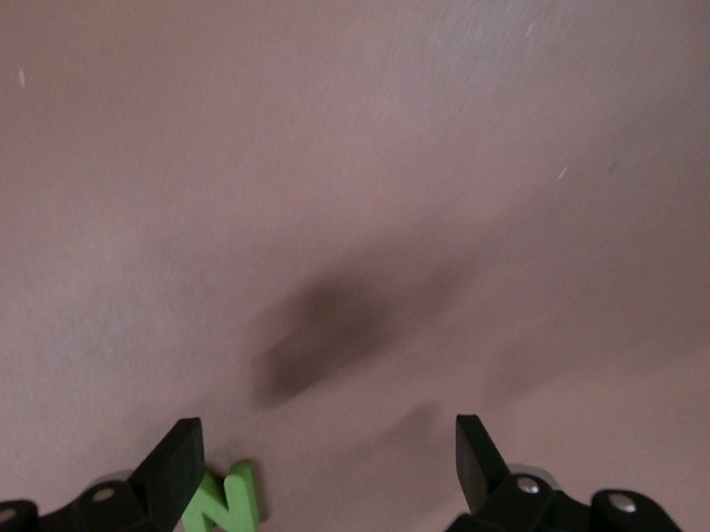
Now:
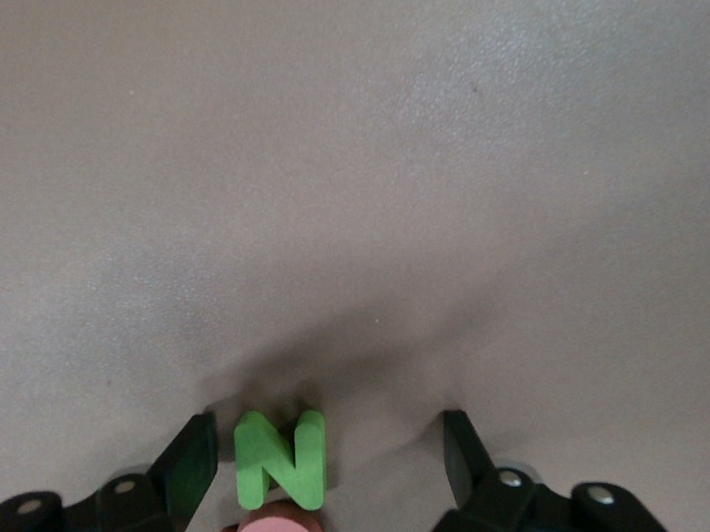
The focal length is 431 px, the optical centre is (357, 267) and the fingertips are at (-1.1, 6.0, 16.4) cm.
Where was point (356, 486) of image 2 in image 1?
[288, 516]
